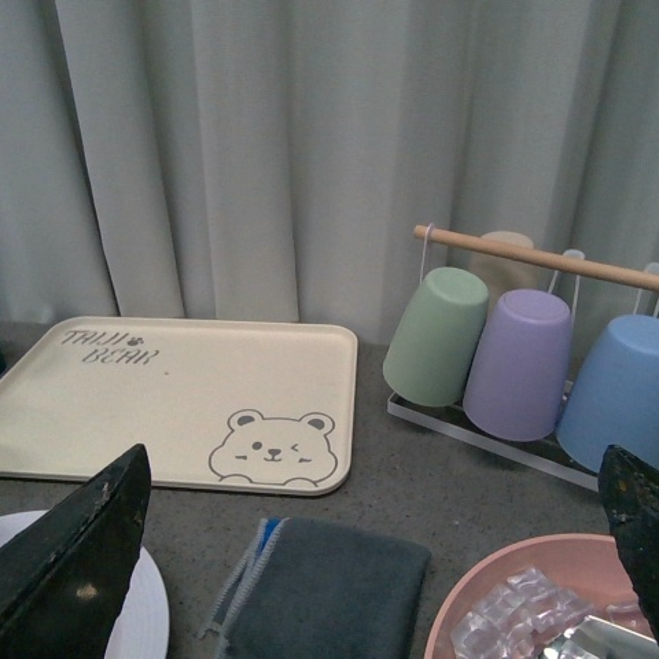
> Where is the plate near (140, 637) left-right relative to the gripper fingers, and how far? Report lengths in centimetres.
left: 12.1
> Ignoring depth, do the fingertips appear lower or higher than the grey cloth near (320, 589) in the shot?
higher
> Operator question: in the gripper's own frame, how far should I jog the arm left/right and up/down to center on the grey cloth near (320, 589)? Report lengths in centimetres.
left: 0.7; down: 26.3
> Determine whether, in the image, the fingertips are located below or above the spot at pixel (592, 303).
below
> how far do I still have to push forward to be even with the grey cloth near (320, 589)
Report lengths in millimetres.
157
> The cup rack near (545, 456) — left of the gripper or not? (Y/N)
N
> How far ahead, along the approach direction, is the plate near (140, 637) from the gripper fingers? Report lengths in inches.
4.9
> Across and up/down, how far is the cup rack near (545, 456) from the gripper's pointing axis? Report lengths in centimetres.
right: 19.1; down: 26.3
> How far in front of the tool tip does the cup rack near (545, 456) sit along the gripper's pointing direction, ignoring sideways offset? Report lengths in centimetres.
28.8
